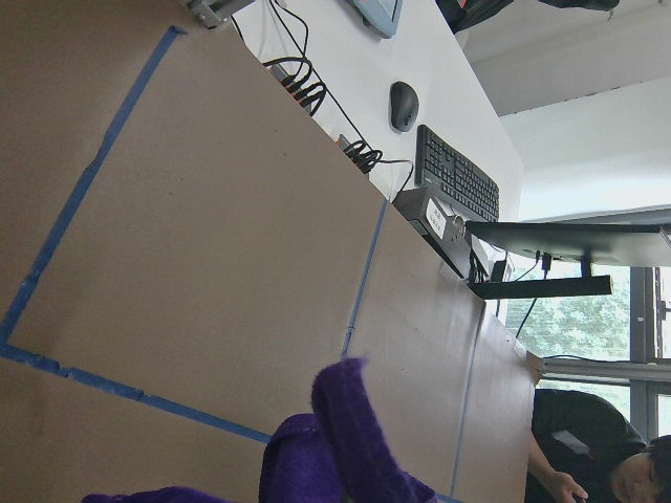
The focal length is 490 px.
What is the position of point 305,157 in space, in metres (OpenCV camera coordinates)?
(-0.040, -0.127, 0.643)

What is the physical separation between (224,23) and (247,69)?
0.05 m

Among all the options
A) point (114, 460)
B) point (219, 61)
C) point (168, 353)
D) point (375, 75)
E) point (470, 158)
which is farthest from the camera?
point (470, 158)

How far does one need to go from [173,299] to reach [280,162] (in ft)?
0.73

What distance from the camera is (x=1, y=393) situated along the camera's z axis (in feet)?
1.18

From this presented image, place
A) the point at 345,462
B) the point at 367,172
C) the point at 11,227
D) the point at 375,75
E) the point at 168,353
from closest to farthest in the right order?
the point at 345,462, the point at 11,227, the point at 168,353, the point at 367,172, the point at 375,75

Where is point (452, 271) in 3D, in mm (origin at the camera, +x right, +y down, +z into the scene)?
(229, 35, 960)

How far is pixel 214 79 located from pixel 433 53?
0.81 metres

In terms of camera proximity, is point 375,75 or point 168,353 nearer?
point 168,353

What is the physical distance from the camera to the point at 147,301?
456mm

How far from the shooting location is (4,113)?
375mm

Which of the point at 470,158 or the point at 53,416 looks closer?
the point at 53,416

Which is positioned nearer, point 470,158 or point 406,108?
point 406,108

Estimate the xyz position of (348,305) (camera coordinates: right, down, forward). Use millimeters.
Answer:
(18, 73, 694)

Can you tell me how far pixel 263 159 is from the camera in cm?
58.3

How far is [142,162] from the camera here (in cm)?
46.1

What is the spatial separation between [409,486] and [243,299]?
41.7 centimetres

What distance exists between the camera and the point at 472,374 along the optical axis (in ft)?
3.28

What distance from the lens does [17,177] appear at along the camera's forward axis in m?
0.38

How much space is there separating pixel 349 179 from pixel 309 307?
20.5 cm

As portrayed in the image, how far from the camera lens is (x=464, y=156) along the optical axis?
128.7 centimetres

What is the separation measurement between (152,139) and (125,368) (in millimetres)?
216

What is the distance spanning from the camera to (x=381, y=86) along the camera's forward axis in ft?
3.23
